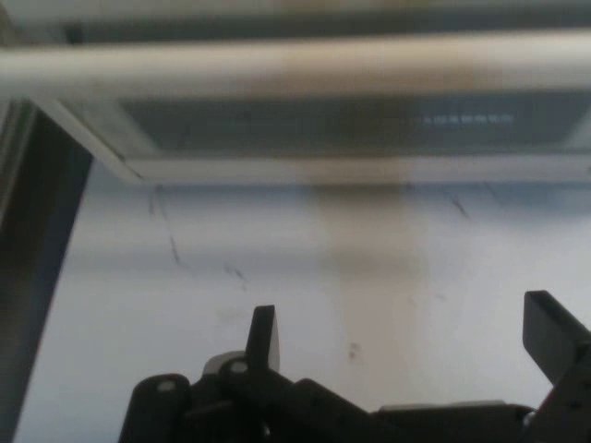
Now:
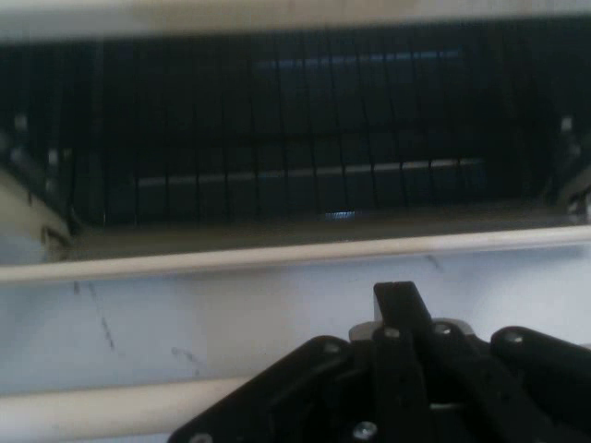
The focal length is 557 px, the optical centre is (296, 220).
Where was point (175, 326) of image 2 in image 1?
[226, 244]
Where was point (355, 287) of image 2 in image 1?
[384, 224]
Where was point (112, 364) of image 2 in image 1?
[173, 269]
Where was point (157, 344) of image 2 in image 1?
[210, 257]
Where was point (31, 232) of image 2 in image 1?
[113, 150]
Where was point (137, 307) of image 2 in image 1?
[196, 226]
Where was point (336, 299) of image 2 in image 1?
[365, 233]
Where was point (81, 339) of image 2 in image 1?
[150, 247]
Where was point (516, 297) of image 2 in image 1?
[534, 244]
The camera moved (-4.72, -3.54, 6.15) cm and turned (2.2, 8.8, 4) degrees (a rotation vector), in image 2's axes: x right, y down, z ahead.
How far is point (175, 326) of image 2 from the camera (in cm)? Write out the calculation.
Same point in image 1: (226, 244)
Lens distortion: small
Corrected for the turn = (226, 244) rotated by (-2.2, -8.8, -4) degrees = (139, 275)
Disparity in y = 275 - 326 = -51 px
Pixels from centre = 275 - 220 = 55 px
Depth = (focal length · move down - pixels from centre · move ahead) / disparity = (557 · (-3.54) - 55 · 6.15) / (-51) = (-1971.78 - 338.25) / (-51) = -2310.03 / (-51) = 45.3 cm
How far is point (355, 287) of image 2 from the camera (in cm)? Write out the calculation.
Same point in image 1: (384, 224)
Lens distortion: small
Corrected for the turn = (384, 224) rotated by (-2.2, -8.8, -4) degrees = (299, 242)
Disparity in x = 299 - 355 = -56 px
Pixels from centre = 299 - 296 = 3 px
Depth = (focal length · move right - pixels from centre · move ahead) / disparity = (557 · (-4.72) - 3 · 6.15) / (-56) = (-2629.04 - 18.45) / (-56) = -2647.49 / (-56) = 47.3 cm
